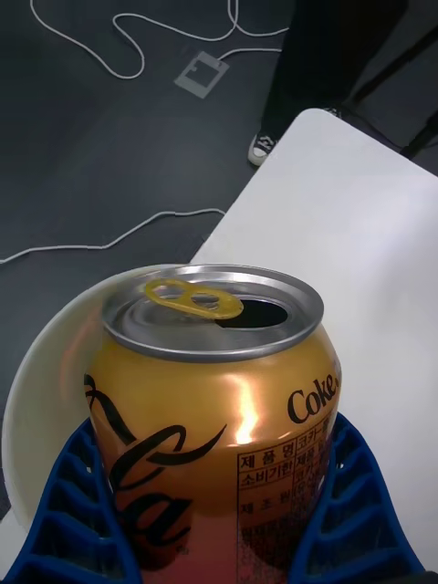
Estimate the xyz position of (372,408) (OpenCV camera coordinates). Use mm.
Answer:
(209, 154, 481)

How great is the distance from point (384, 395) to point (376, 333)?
0.086m

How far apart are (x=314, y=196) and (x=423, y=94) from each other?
158.5 centimetres

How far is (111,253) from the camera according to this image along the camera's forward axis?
131.2cm

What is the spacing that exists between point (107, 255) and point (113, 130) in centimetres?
54.8

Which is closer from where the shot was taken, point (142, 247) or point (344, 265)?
point (344, 265)

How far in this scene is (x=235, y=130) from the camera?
59.77 inches

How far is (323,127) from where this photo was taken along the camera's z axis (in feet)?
1.991

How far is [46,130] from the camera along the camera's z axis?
4.673ft

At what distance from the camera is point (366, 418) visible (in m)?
0.477

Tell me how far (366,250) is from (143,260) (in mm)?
920

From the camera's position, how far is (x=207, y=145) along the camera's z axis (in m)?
1.482

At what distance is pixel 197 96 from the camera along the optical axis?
154.8 centimetres

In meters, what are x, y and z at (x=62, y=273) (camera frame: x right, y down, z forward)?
(-0.553, -0.074, 1.273)

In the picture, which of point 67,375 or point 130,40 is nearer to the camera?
point 67,375

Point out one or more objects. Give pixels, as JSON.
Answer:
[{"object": "can", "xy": [215, 402]}]

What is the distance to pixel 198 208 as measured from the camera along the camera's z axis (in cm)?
139.8

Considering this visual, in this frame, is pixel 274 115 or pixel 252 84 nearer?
pixel 274 115
